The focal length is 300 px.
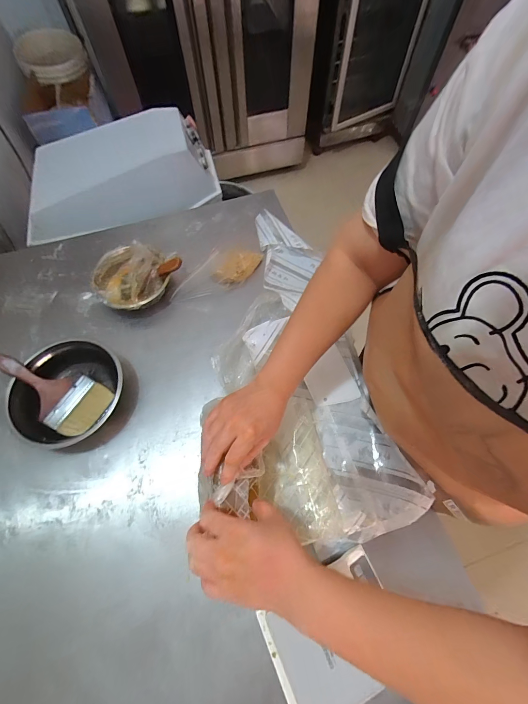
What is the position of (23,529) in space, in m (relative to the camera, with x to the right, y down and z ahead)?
(-0.403, 0.297, 0.508)

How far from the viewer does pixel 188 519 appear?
0.505 metres

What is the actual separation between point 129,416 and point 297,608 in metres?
0.431

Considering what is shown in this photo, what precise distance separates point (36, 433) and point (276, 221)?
26.49 inches

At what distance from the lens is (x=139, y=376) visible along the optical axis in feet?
2.000

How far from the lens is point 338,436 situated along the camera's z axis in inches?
21.87

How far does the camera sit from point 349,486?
1.725 ft

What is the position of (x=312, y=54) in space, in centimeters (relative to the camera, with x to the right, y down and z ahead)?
(24.7, -150.4, 151.7)

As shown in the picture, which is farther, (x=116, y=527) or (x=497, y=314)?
(x=116, y=527)

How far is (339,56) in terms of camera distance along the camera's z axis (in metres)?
1.567

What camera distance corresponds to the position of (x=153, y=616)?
45.7cm

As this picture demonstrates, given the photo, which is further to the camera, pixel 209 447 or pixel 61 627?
pixel 61 627

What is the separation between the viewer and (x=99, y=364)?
2.003ft

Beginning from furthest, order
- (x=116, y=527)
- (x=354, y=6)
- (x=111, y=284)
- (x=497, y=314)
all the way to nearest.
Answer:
(x=354, y=6) → (x=111, y=284) → (x=116, y=527) → (x=497, y=314)

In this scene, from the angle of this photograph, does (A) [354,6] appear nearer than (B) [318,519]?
No

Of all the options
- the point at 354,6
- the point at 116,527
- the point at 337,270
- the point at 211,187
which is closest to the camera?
the point at 337,270

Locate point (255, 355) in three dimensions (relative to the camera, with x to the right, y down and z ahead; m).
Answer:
(-0.016, 0.007, 0.563)

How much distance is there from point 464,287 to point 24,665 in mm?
748

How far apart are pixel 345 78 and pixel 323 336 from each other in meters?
1.936

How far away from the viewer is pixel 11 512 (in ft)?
1.698

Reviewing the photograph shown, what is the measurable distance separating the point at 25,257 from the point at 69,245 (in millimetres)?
107

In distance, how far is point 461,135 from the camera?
8.23 inches

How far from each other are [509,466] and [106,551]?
568 millimetres
